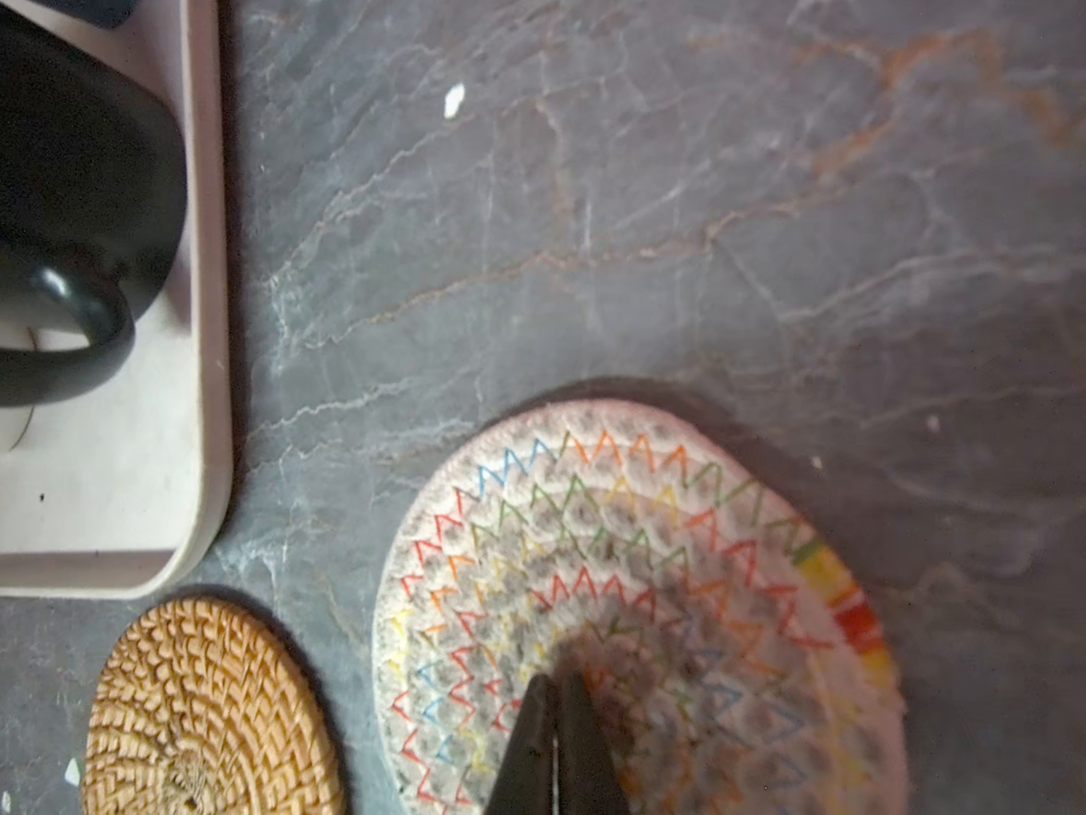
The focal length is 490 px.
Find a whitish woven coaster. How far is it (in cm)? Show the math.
Location: (593, 545)
Opposite edges: (374, 638), (882, 638)
Apparent size = 882 - 374 = 508 px
Real size ≈ 10.1 cm
Depth = focal length · real size / apparent size = 490 · 10.1 / 508 = 9.7 cm
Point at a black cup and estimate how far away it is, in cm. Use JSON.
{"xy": [20, 156], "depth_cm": 11.7}
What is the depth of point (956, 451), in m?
0.080
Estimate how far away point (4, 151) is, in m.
0.115
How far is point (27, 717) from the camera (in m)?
0.183
